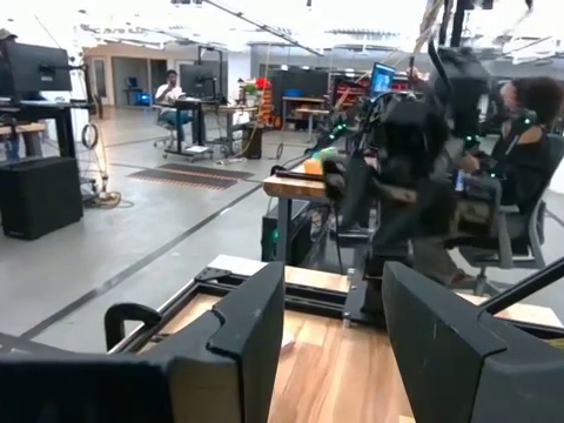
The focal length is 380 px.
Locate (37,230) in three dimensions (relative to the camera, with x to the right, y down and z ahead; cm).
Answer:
(-200.4, 16.0, 322.8)

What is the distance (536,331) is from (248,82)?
5296mm

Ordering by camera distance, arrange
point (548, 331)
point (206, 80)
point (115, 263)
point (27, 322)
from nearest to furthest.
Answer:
point (548, 331) → point (27, 322) → point (115, 263) → point (206, 80)

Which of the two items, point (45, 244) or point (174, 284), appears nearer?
point (174, 284)

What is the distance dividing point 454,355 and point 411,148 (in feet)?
1.171

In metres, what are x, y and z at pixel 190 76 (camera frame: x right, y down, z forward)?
(-1.303, -1.943, 5.585)

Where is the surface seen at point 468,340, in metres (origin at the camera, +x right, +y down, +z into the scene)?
(0.031, 0.021, 0.061)

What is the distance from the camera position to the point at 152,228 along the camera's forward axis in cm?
352.4

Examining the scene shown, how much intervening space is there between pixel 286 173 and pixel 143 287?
1.275 meters

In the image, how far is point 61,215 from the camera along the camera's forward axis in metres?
3.448

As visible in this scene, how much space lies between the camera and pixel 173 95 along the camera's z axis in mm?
5750

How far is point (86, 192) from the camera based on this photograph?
407.5 centimetres

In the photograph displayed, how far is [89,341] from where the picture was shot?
2.015 metres

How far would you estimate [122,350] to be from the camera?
61.0 centimetres

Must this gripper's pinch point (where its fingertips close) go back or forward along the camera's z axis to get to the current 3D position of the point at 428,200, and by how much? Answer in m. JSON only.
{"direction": "forward", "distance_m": 0.276}

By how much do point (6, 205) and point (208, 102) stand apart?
310.9cm

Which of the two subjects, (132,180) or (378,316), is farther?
(132,180)

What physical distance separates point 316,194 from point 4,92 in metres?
3.215

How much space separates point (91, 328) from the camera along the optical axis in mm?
2112

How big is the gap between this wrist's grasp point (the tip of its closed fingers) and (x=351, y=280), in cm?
76.9

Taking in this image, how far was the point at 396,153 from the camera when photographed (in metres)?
0.399

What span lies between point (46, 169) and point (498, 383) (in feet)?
12.494

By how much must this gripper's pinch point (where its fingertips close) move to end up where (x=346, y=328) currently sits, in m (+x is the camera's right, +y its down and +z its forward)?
(0.104, 0.199, 0.597)

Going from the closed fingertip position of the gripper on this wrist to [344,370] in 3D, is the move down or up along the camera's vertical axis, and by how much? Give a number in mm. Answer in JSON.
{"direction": "down", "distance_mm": 234}

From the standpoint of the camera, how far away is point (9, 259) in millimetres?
2885

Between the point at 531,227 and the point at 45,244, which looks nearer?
the point at 531,227

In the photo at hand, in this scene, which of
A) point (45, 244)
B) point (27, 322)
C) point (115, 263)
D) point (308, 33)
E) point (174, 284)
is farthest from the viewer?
point (308, 33)
